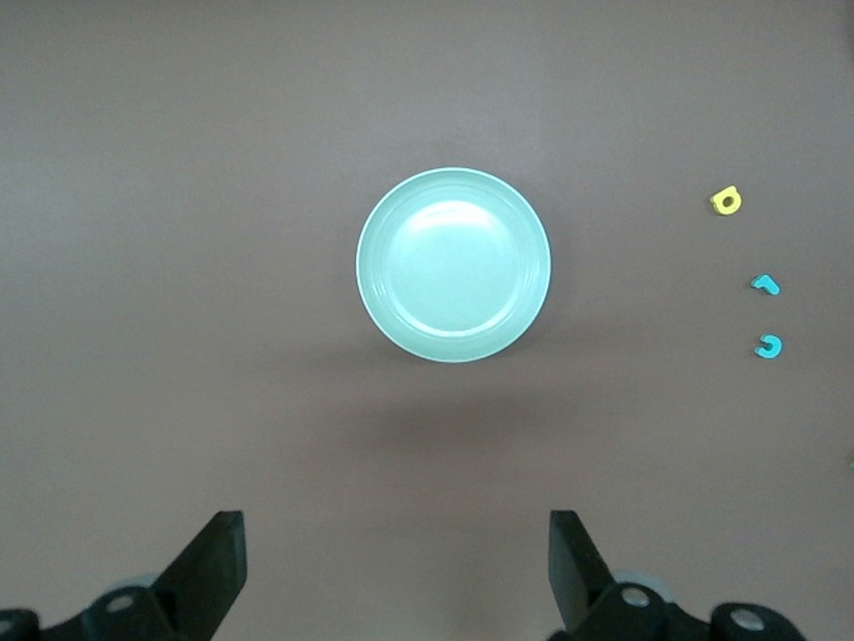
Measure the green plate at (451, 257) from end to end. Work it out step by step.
True span ≈ 19.6 cm
Edges: (453, 168), (453, 361)
Apparent span = 361 - 168 = 193 px
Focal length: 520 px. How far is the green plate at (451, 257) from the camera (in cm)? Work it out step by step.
Distance from the camera = focal length · true span / apparent span = 520 · 19.6 / 193 = 52.8 cm
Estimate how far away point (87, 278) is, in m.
0.574
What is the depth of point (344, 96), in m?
0.529
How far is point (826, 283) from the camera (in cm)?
53.6
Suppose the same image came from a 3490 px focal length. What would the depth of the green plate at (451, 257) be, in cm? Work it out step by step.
Distance from the camera = focal length · true span / apparent span = 3490 · 19.6 / 193 = 354.4 cm
